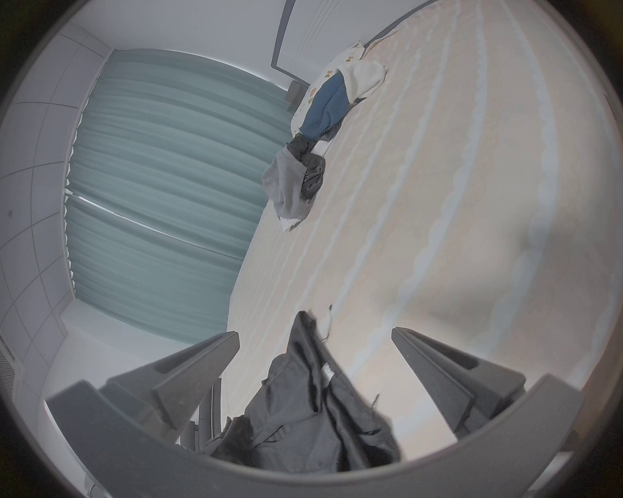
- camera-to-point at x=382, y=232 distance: 0.18 m
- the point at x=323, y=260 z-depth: 0.28 m
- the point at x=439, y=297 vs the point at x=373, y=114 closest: The point at x=439, y=297
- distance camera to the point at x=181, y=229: 1.38 m
